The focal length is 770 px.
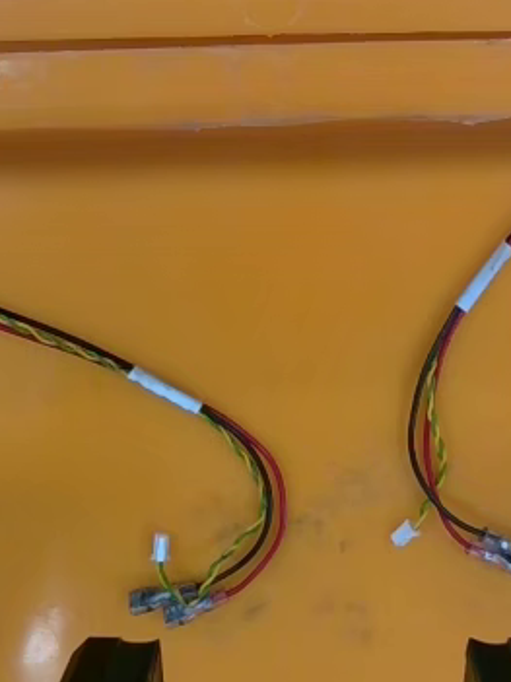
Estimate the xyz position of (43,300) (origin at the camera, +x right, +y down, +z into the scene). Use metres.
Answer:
(-0.063, -0.013, 0.235)

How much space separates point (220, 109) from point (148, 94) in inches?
0.58

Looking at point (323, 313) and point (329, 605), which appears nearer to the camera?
point (323, 313)

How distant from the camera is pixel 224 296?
232 mm

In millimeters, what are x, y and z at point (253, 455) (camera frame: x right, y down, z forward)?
(0, 36, 246)

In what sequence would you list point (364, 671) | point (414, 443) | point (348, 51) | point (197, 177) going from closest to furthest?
1. point (348, 51)
2. point (197, 177)
3. point (414, 443)
4. point (364, 671)

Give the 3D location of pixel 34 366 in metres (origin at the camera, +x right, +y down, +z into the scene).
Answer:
(-0.067, 0.007, 0.241)

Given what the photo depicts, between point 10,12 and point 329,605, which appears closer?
point 10,12

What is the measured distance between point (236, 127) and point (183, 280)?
0.259ft

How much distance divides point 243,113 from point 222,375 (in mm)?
102

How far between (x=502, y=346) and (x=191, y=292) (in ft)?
0.318

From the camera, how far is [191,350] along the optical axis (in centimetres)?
23.8

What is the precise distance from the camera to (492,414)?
240mm

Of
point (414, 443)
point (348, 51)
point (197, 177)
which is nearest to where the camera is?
point (348, 51)

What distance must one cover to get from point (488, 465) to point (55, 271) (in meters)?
0.148

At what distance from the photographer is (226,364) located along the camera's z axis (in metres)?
0.238

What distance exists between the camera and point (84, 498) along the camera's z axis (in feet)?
0.832

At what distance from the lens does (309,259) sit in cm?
22.8

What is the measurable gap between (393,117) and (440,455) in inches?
4.98

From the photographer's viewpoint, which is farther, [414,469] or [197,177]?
[414,469]

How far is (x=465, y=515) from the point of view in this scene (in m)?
0.251

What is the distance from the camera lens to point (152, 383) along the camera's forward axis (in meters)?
0.238

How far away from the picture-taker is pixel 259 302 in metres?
0.232
